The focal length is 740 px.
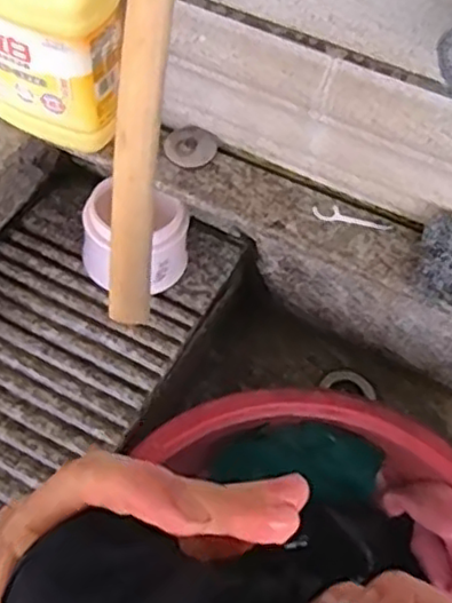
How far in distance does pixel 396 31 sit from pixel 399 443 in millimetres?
336

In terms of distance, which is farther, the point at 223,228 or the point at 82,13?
the point at 223,228

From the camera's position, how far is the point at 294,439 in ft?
2.123

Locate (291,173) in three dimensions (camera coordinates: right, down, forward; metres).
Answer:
(0.059, -0.116, 0.663)

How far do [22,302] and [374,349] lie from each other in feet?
1.208

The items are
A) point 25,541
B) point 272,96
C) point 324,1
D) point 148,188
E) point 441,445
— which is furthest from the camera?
point 441,445

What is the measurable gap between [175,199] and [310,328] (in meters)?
0.255

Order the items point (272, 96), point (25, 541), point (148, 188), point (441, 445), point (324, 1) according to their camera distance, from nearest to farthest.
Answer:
point (25, 541) → point (148, 188) → point (324, 1) → point (272, 96) → point (441, 445)

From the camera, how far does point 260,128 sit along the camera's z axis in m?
0.628

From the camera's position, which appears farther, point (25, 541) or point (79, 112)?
point (79, 112)

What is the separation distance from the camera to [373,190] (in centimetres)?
61.7

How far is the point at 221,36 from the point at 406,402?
432mm

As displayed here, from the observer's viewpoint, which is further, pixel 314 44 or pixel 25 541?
pixel 314 44

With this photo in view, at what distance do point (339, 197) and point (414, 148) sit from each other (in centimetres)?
11.7

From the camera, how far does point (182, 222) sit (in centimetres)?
66.8

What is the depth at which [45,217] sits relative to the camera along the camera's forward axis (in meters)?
0.748

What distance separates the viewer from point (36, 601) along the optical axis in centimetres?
22.0

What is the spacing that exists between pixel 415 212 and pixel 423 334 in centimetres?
16.4

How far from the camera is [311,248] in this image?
0.627 metres

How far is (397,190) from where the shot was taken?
0.606 m

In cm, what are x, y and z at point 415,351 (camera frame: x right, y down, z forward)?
(19.2, 5.0, 76.3)

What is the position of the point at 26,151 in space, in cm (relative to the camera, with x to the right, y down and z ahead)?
(-19.3, -14.5, 69.8)

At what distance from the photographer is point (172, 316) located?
2.256 ft
